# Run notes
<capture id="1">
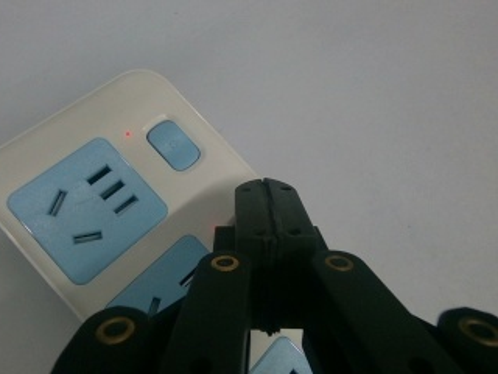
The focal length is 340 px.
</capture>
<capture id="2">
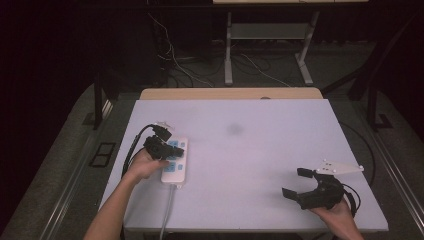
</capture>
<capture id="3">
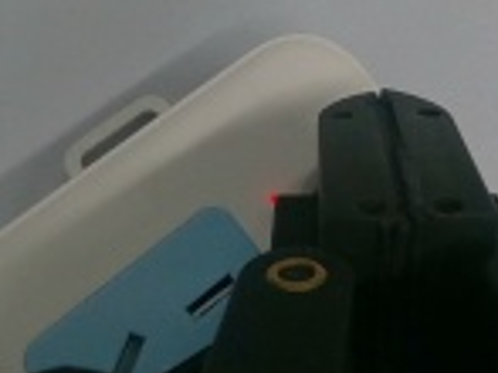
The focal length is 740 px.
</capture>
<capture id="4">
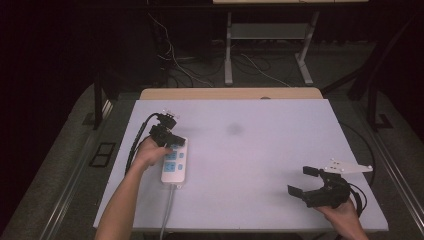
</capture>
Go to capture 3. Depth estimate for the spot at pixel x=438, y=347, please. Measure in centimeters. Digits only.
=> 8.3
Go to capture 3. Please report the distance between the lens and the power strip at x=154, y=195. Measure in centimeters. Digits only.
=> 10.7
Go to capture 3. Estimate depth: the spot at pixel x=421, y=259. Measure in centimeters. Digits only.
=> 7.8
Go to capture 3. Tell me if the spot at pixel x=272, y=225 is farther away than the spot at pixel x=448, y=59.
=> No
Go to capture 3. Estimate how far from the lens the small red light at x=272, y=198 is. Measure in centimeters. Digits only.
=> 10.6
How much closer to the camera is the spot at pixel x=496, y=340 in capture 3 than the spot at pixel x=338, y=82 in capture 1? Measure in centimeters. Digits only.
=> 11.2
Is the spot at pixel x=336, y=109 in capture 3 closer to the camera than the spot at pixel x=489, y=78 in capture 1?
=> Yes
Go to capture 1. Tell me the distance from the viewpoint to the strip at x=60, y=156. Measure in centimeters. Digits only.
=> 10.0
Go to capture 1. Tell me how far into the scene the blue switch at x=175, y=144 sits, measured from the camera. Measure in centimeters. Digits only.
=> 11.2
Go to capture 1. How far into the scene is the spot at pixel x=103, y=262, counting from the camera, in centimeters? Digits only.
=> 9.5
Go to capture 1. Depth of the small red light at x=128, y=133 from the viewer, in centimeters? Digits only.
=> 10.8
